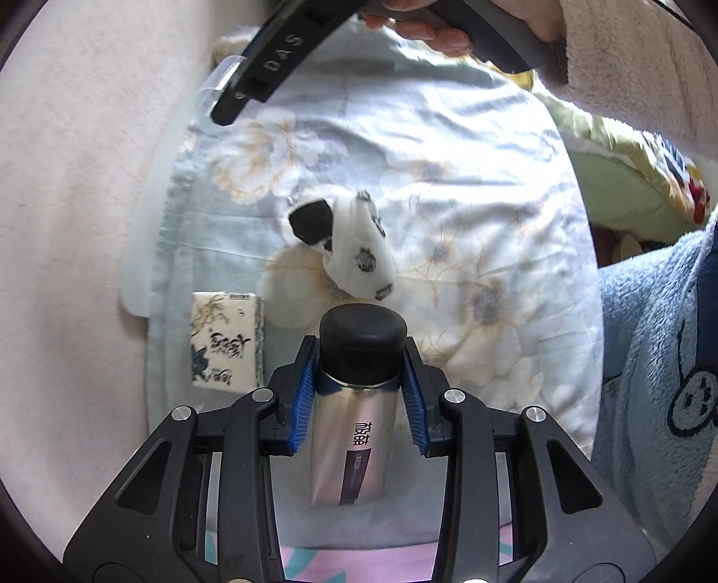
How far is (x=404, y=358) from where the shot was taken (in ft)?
0.34

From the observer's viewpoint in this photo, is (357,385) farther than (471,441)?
Yes

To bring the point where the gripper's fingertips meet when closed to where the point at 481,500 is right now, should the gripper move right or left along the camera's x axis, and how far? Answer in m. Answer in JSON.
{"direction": "right", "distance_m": 0.027}

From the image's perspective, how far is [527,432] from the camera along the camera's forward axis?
5.7 centimetres

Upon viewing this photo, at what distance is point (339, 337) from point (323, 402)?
0.03 metres

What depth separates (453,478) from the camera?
0.05 m

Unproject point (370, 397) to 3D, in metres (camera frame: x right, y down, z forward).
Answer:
(0.005, 0.041, 0.093)

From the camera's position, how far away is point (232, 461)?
51 mm

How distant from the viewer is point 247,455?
0.05 metres

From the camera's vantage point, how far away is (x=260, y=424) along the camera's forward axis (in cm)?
6.8

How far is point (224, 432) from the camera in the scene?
0.198 feet

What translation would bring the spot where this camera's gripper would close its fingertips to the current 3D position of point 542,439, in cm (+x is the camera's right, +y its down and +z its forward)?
(5.0, 0.8, -7.7)

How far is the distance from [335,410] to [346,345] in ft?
0.08

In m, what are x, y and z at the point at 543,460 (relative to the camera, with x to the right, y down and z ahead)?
(0.047, 0.045, 0.047)

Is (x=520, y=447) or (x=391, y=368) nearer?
(x=520, y=447)

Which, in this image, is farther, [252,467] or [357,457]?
[357,457]

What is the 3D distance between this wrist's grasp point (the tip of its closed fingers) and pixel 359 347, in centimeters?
4.1

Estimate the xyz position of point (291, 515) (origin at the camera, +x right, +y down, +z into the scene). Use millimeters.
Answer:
(-48, 170, 143)

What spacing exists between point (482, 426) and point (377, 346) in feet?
0.15

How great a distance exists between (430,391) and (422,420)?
0.01 meters

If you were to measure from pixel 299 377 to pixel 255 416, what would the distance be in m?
0.02

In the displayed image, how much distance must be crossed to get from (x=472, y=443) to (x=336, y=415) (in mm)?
51

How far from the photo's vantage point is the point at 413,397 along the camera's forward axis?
0.08 meters

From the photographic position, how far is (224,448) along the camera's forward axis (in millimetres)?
55
